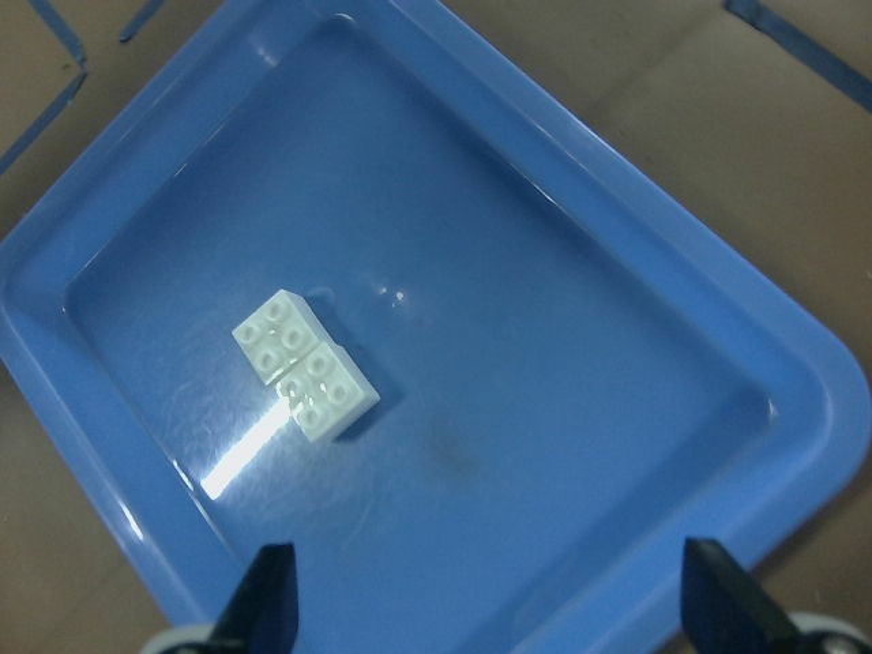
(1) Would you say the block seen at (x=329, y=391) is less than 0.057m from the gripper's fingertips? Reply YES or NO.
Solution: NO
